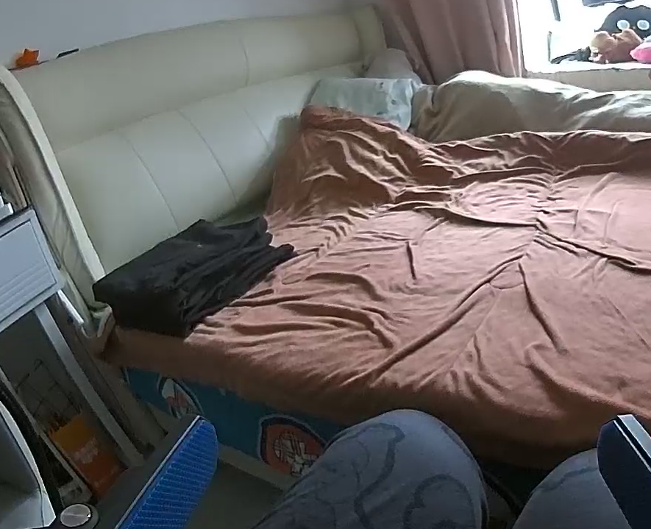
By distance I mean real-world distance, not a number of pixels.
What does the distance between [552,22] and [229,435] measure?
245.0 cm

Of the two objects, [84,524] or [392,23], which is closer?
[84,524]

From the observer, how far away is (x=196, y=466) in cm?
11.8

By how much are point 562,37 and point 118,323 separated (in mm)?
2423

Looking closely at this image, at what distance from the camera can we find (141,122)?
49.81 inches

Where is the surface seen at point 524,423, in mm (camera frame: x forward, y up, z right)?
(392, -152, 185)

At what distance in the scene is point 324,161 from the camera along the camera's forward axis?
4.545 feet

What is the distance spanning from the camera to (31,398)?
1.006 meters

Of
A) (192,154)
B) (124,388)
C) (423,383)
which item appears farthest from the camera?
(192,154)

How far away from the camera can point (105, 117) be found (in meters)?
1.139

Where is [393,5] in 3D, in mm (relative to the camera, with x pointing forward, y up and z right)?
(1813, 1150, 253)

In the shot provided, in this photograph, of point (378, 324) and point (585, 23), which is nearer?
point (378, 324)

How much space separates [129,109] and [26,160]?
16.29 inches

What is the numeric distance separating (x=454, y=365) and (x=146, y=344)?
1.860 feet

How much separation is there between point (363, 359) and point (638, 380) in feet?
1.036

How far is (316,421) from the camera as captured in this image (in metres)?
0.592

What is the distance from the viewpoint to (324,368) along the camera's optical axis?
1.839 ft

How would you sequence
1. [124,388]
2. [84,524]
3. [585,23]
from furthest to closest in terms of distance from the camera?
[585,23] → [124,388] → [84,524]

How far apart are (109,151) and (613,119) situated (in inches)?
56.88

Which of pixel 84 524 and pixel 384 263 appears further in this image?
pixel 384 263

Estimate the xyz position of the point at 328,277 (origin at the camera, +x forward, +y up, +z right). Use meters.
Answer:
(0.806, -0.023, 0.005)

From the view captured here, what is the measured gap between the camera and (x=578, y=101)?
1.275m

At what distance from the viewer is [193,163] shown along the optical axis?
1.394 metres
